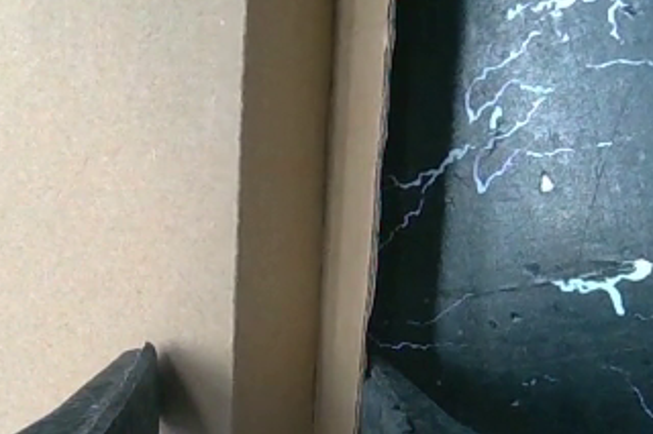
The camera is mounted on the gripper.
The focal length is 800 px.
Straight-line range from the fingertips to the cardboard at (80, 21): 0.075 meters.
